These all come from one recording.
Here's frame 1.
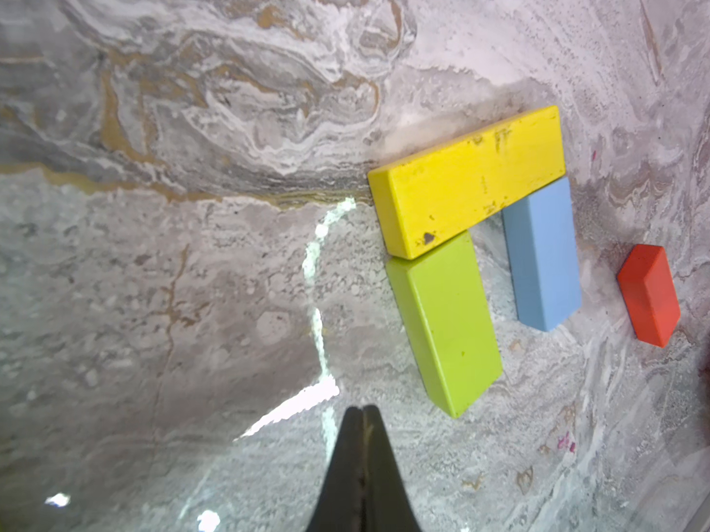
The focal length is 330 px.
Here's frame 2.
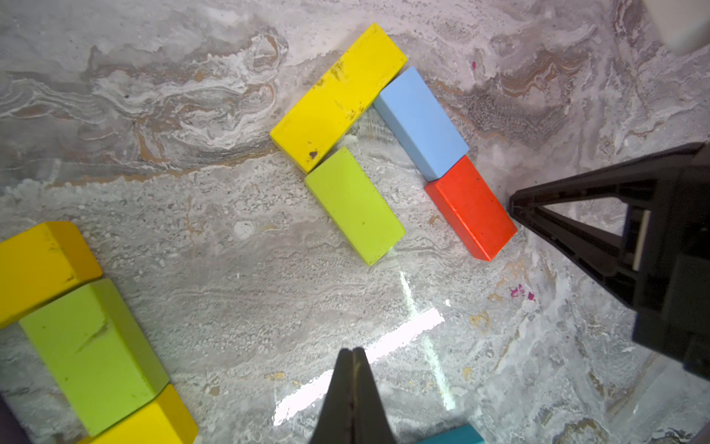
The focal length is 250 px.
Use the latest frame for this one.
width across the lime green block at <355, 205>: 3.0 cm
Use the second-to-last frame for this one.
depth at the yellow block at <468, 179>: 11.5 cm
